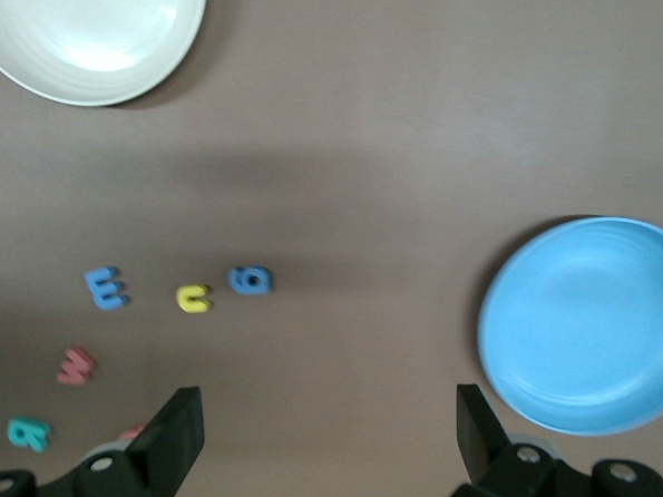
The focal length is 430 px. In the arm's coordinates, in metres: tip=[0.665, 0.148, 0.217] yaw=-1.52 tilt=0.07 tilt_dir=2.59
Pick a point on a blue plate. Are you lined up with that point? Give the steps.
Blue plate: at (595, 330)
Where the gripper would land: (354, 258)
Offset right in the image ≈ 0.215 m
Offset up in the image ≈ -0.068 m
Image right, in the arm's axes = (cos(yaw), sin(yaw)) = (cos(-1.52), sin(-1.52)) = (0.051, -0.999)
Image up, in the arm's axes = (-sin(yaw), cos(yaw)) = (0.999, 0.051)
Move = offset right × image right + offset up × image up = 0.215 × (0.051, -0.999) + (-0.068) × (0.999, 0.051) = (-0.057, -0.218) m
New position = tip + move = (0.665, 0.148) + (-0.057, -0.218) = (0.608, -0.070) m
Length of the move = √((-0.057)² + (-0.218)²) = 0.225 m
Lined up (within 0.02 m)? 0.225 ≥ 0.02, so no
